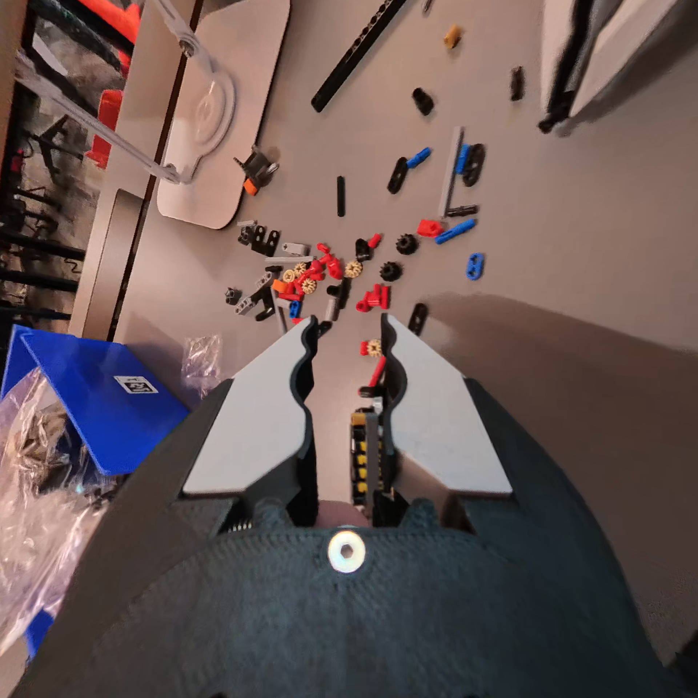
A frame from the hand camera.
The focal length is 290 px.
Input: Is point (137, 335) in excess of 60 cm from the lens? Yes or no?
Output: no
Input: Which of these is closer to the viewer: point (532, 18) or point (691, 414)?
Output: point (691, 414)
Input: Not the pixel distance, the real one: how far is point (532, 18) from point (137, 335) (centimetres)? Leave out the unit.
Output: 47.8
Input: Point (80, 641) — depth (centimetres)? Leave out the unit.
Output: 4.3
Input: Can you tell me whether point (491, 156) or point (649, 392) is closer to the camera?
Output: point (649, 392)
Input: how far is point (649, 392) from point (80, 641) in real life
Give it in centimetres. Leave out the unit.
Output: 20.0
